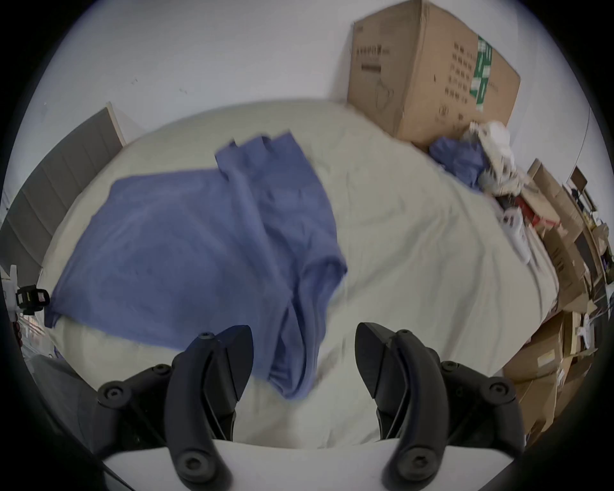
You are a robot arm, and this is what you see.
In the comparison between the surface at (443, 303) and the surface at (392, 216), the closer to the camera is the surface at (443, 303).
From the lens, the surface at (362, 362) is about 10.4 centimeters away.
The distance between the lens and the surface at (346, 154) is 35.5 centimeters.
